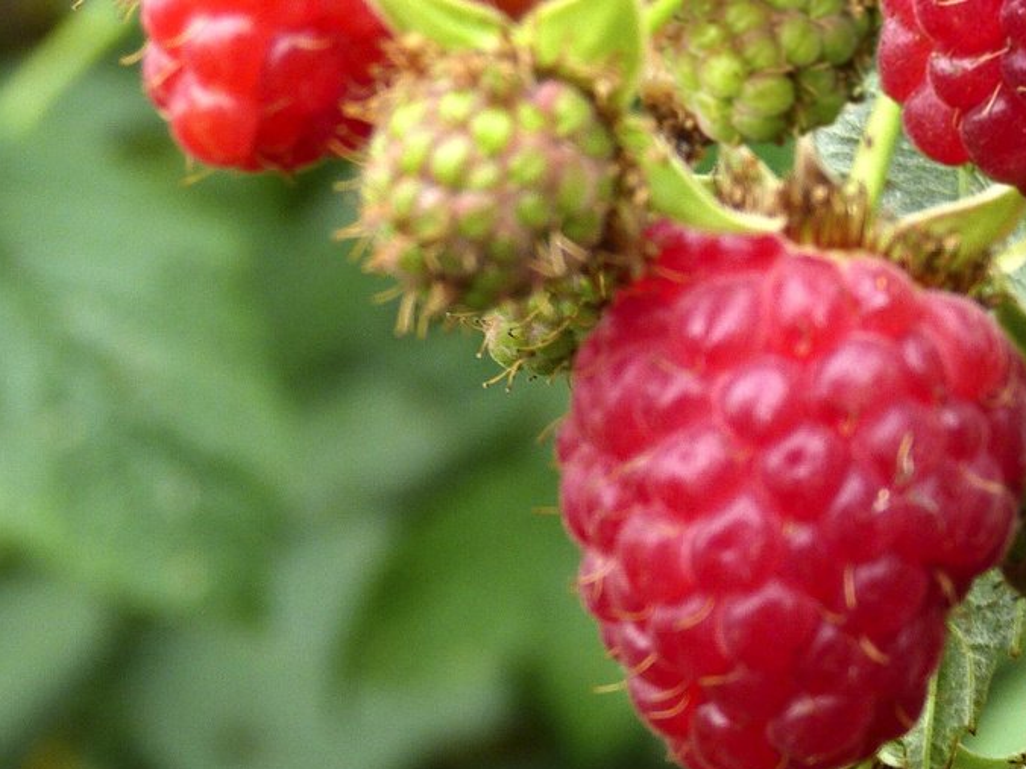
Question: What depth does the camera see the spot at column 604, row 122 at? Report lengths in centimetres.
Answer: 17.2 cm

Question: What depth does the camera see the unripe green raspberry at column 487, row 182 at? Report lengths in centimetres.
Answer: 16.7 cm

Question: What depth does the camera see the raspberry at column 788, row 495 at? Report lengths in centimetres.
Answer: 17.3 cm

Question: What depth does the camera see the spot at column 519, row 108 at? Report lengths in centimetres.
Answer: 17.0 cm

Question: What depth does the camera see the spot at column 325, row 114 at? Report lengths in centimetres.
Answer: 18.5 cm

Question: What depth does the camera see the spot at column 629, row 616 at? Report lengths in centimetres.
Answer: 17.5 cm

